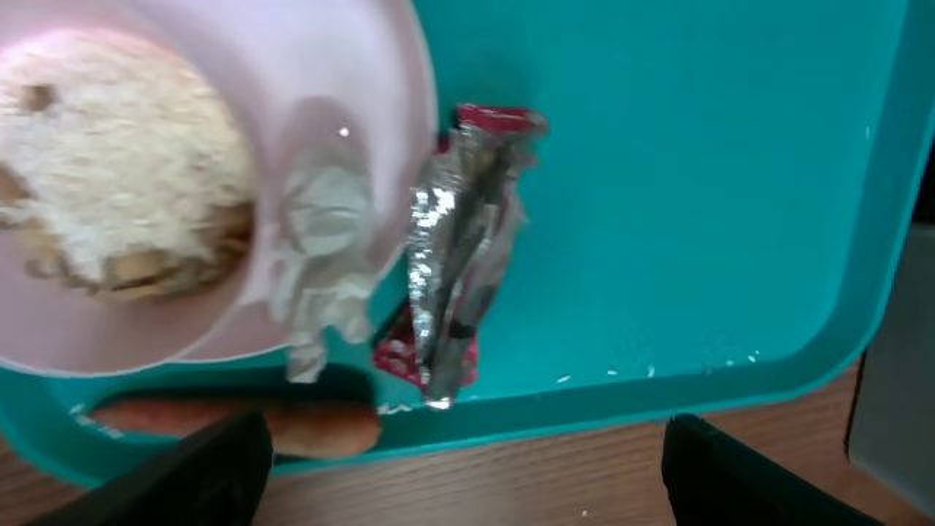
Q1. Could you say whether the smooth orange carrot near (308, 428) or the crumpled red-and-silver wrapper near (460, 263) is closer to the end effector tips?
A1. crumpled red-and-silver wrapper

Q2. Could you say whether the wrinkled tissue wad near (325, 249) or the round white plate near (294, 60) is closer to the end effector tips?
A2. wrinkled tissue wad

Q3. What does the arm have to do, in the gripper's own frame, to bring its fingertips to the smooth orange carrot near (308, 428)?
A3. left by 69 mm; down by 83 mm; forward by 83 mm

